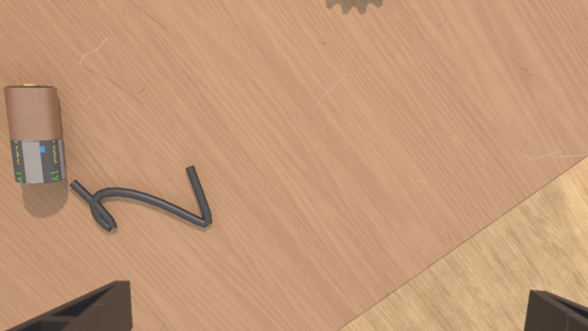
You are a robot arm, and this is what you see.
Input: Robot, how far forward along the gripper's axis is the battery located at 34,133 from your fingertips?
Output: 15.6 centimetres
Input: Give the straight-line distance between the spot at pixel 363,3 and the tool tip.
Output: 20.7 centimetres
Input: The battery located at 34,133: lateral and vertical shift needed to align the TCP?
Output: left 14.3 centimetres; up 2.9 centimetres
Input: For alignment with the spot at pixel 523,181, would you move the gripper left or right?
Output: right
Input: Looking at the image, how far left or right of the fingertips is the spot at pixel 555,153?
Output: right 14.0 centimetres
Input: What's the forward offset of the spot at pixel 523,181 from the fingertips along the tool axis?
Output: 18.8 centimetres
Input: Estimate how much forward motion is left before the fingertips come level with the spot at pixel 555,153.
Output: 18.8 centimetres
